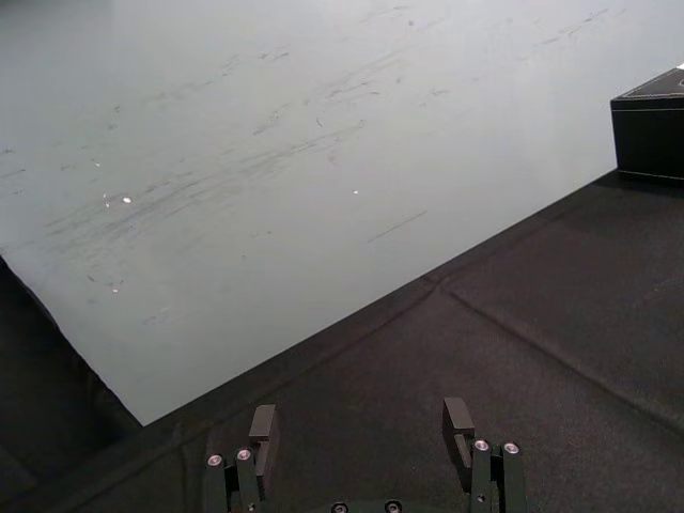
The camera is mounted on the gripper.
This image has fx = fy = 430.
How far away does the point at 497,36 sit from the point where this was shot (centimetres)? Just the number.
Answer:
67.6
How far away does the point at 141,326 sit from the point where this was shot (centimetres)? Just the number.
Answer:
65.7
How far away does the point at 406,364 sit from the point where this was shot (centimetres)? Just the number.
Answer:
44.7
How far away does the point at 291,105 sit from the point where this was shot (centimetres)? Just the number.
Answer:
62.2
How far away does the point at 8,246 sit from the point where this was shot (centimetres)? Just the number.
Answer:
60.6
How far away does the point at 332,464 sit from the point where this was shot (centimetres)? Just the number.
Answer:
36.9
